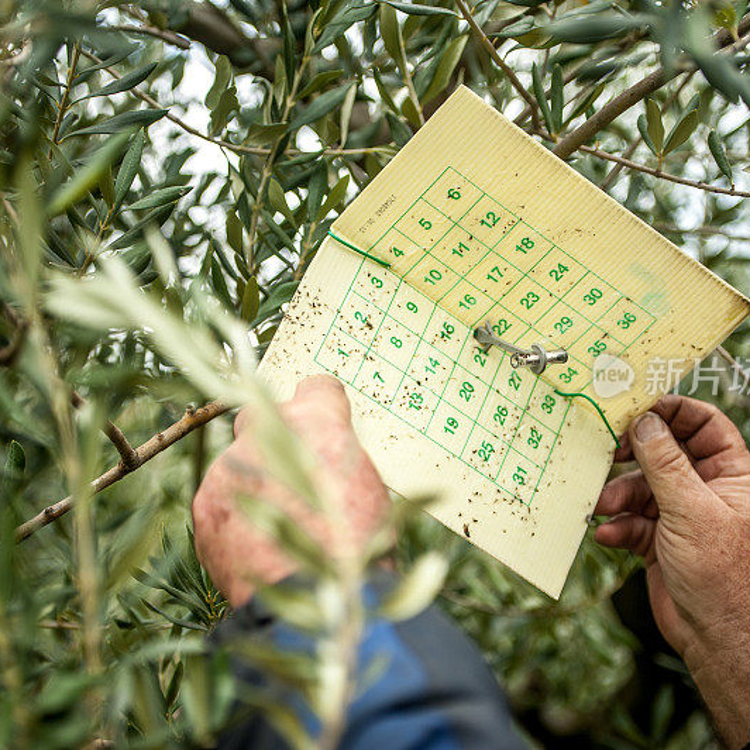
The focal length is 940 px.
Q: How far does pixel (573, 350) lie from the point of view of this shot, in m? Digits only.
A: 0.49
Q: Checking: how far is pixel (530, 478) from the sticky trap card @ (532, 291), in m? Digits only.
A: 0.10
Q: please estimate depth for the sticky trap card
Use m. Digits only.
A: 0.47
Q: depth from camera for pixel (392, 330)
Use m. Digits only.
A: 0.47
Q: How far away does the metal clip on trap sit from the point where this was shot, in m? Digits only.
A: 0.49
